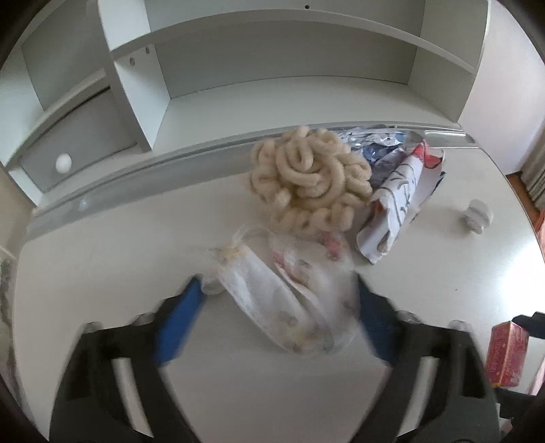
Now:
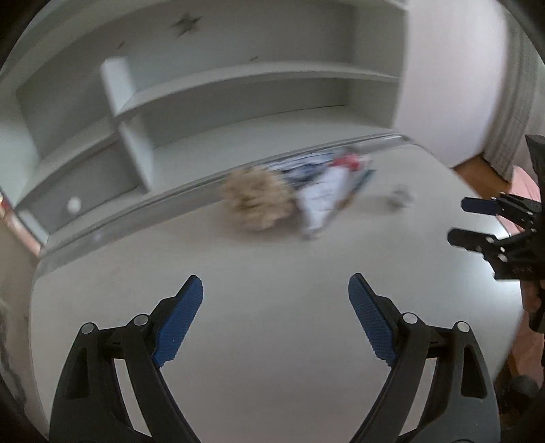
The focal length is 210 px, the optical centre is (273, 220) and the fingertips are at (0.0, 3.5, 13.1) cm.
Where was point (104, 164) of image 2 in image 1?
[98, 113]
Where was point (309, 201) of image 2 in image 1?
[389, 204]
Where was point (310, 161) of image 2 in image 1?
[377, 140]
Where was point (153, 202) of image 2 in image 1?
[153, 164]
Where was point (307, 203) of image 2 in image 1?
[387, 207]
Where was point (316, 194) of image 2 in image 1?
[397, 196]
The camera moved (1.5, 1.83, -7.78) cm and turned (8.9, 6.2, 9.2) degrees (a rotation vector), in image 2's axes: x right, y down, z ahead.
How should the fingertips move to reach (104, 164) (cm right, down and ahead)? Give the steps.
In image 1: (98, 113)
Lens distortion: too large to triangulate
Estimated depth ≈ 21.0 cm
Right of the camera ≈ -23.1 cm
Down from the camera ≈ -7.7 cm
From the fingertips = (right, down, depth) - fingertips = (-23.1, -7.7, 21.0) - (0.0, 3.5, 13.1) = (-23.1, -11.2, 7.9) cm
If I closed now, would that point be between the fingertips? no
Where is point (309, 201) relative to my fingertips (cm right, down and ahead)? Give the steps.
In image 1: (389, 204)
Lens distortion: too large to triangulate
Estimated depth ≈ 18.0 cm
Right of the camera = (x - centre x) * depth / focal length = (309 - 273) * 18.0 / 210 = 3.1 cm
Down from the camera = (y - centre y) * depth / focal length = (201 - 220) * 18.0 / 210 = -1.6 cm
From the fingertips = (right, down, depth) - fingertips = (3.1, -1.6, 18.0) - (0.0, 3.5, 13.1) = (3.1, -5.1, 4.9) cm
If I closed now, would that point be between the fingertips? no
